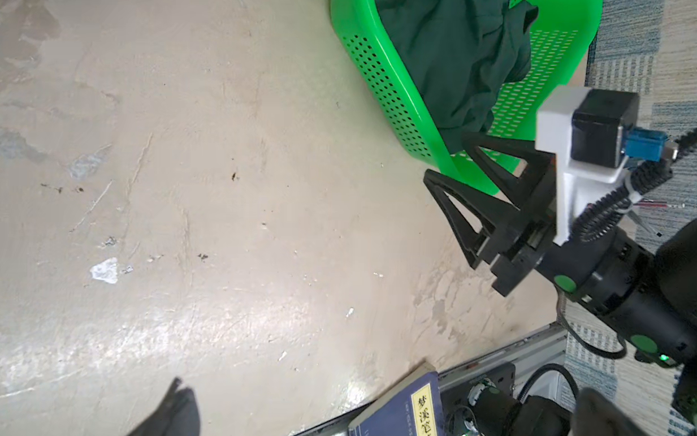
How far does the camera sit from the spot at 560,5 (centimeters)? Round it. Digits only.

49

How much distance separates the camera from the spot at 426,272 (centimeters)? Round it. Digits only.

48

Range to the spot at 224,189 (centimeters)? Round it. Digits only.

33

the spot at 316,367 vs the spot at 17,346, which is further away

spot at 316,367

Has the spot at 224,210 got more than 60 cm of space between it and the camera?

No.

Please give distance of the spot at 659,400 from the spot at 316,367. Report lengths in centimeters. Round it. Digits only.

62

